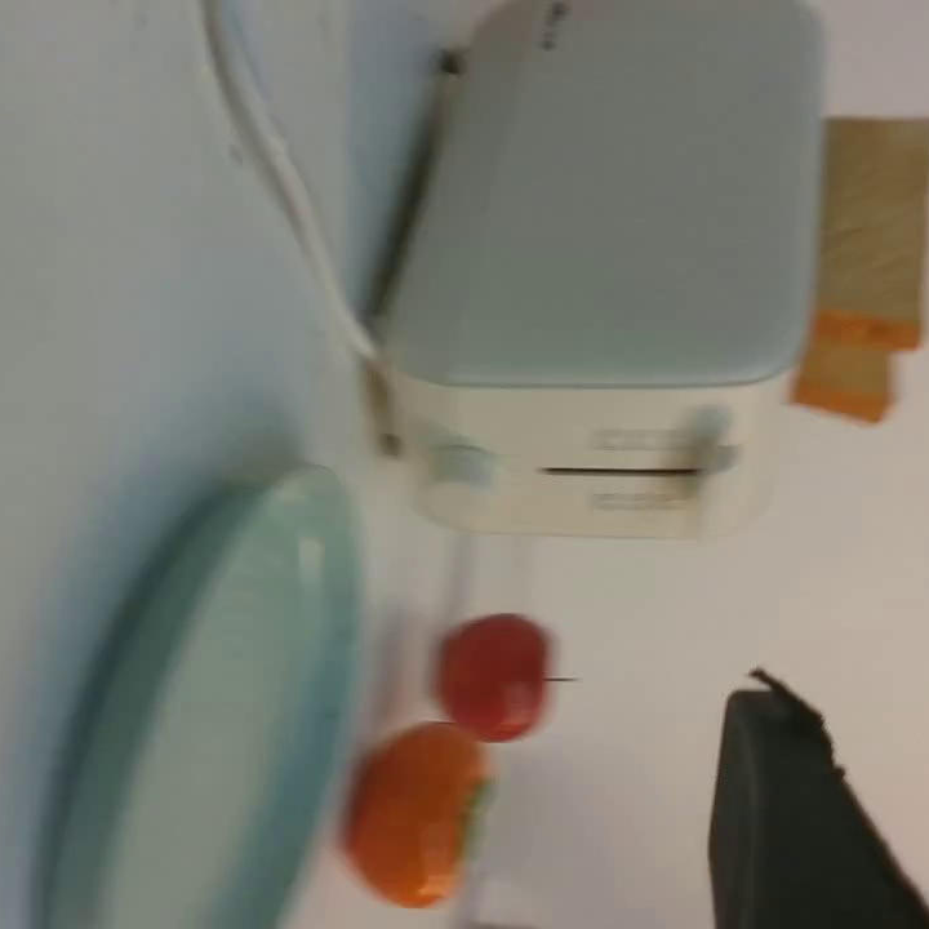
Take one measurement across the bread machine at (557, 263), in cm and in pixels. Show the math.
Real span ≈ 15.2 cm
Edges: (401, 258), (815, 273)
Apparent span = √((815 − 401)² + (273 − 258)²) = 414 px
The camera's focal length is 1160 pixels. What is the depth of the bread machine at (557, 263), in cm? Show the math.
Distance = focal length × real span ÷ apparent span = 1160 × 15.2 ÷ 414 = 42.6 cm
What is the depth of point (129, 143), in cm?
24.3
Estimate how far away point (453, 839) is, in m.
0.532
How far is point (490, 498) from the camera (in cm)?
45.9
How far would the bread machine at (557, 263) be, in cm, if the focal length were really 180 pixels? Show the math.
Distance = focal length × real span ÷ apparent span = 180 × 15.2 ÷ 414 = 6.6 cm
